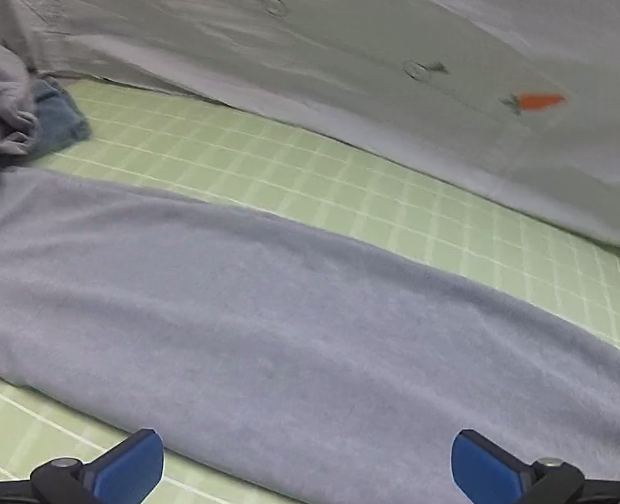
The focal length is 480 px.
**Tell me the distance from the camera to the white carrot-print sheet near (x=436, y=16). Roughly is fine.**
I'd say 466 millimeters.

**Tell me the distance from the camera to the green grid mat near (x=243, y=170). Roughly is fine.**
I'd say 534 millimeters.

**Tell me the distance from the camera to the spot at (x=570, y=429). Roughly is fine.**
I'd say 326 millimeters.

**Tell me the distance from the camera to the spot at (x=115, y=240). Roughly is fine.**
I'd say 416 millimeters.

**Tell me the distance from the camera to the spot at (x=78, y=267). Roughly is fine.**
I'd say 384 millimeters.

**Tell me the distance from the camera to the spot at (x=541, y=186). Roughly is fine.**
I'd say 558 millimeters.

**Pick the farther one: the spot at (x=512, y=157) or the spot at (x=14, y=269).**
The spot at (x=512, y=157) is the farther one.

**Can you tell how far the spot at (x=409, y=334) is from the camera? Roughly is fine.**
383 millimeters or so.

